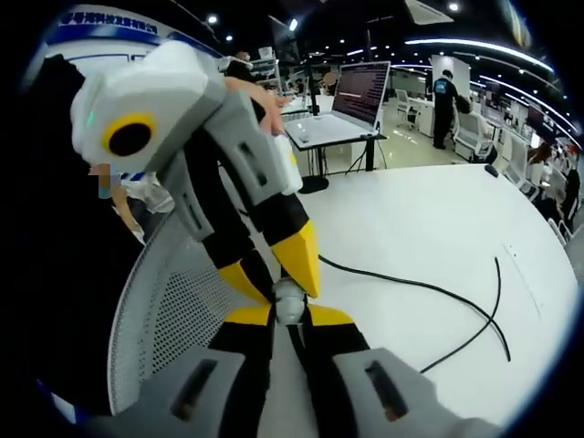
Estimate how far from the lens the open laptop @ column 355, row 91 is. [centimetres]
The open laptop @ column 355, row 91 lies at roughly 58.2 centimetres from the camera.
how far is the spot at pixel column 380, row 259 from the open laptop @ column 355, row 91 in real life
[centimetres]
A straight line from the open laptop @ column 355, row 91 to the spot at pixel column 380, row 259 would be 61.4 centimetres long.
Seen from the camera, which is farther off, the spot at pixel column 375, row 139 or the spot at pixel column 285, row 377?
Between the spot at pixel column 375, row 139 and the spot at pixel column 285, row 377, the more distant from the lens is the spot at pixel column 375, row 139.
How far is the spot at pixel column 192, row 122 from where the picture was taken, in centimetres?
Looking through the camera, the spot at pixel column 192, row 122 is about 8.1 centimetres away.
